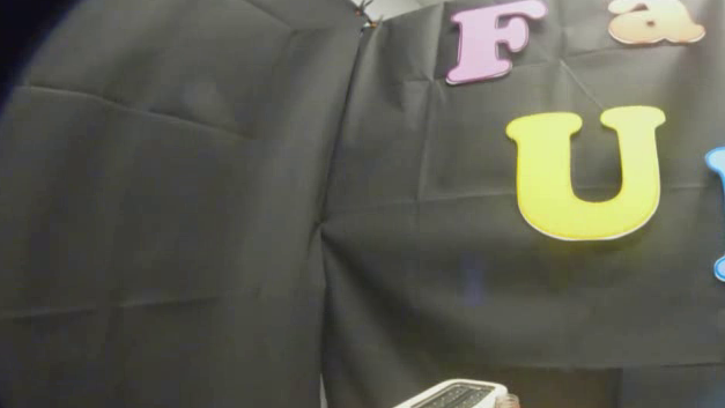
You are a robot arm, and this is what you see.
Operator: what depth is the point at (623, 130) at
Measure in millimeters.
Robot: 628 millimeters.
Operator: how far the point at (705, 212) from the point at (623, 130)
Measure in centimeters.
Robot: 26.7 centimeters.
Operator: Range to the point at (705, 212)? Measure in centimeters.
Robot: 48.1 centimeters.
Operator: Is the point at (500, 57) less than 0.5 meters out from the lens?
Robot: No.
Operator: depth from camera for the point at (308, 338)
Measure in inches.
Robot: 34.6 inches.
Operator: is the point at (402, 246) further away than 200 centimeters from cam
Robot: No.
